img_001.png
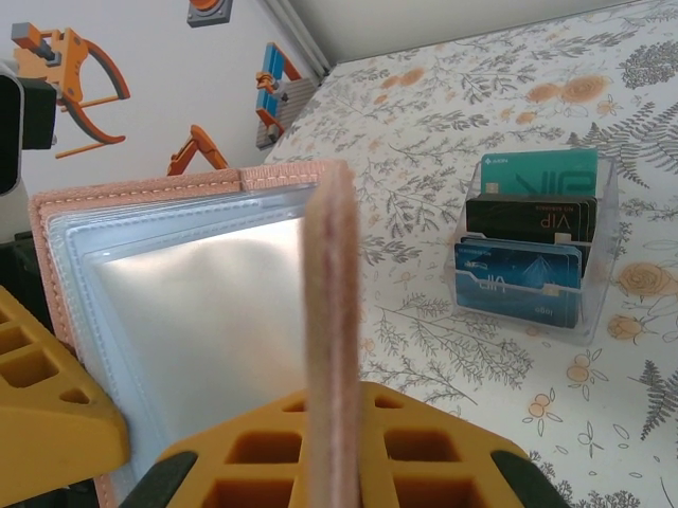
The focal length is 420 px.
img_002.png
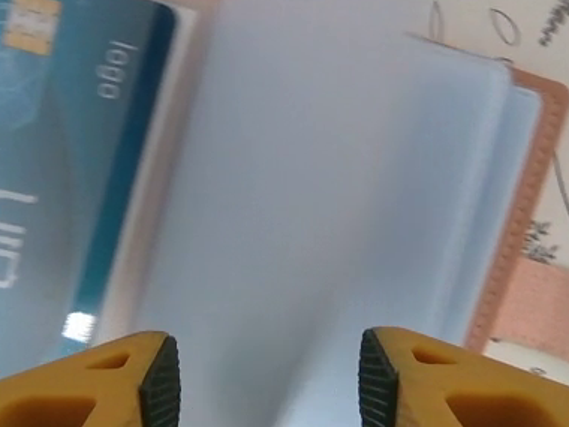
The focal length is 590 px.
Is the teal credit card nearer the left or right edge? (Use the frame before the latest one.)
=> right
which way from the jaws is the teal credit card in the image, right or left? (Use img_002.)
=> left
